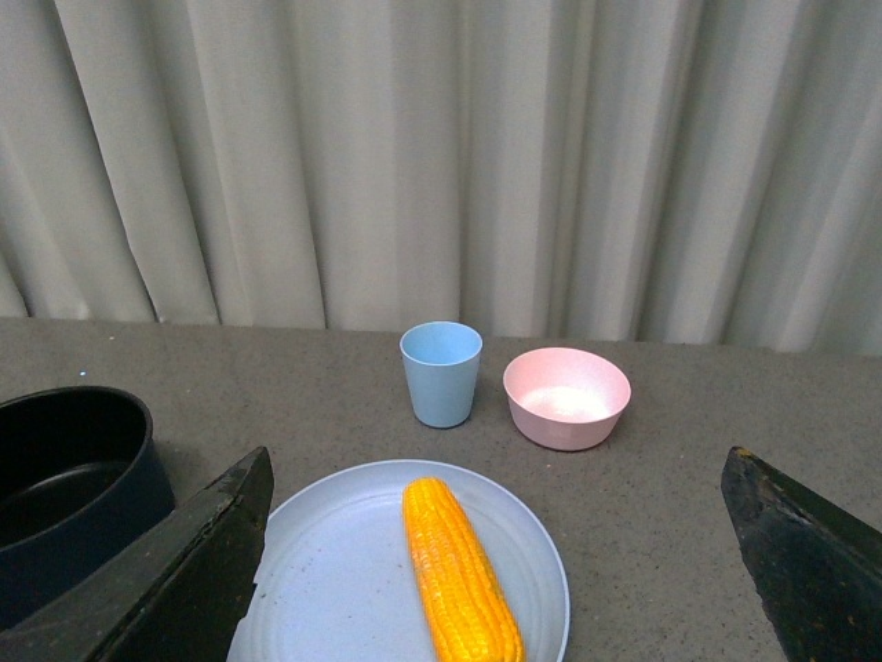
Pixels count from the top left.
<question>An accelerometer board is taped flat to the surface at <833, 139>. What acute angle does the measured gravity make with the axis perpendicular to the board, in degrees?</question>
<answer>87</answer>
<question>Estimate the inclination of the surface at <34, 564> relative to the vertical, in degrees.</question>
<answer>10</answer>
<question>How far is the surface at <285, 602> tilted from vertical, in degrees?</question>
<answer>84</answer>
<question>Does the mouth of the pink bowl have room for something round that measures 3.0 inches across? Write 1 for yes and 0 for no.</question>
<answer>1</answer>
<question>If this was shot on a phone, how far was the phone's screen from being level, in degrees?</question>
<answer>60</answer>
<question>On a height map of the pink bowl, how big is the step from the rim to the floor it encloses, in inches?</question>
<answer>1.8</answer>
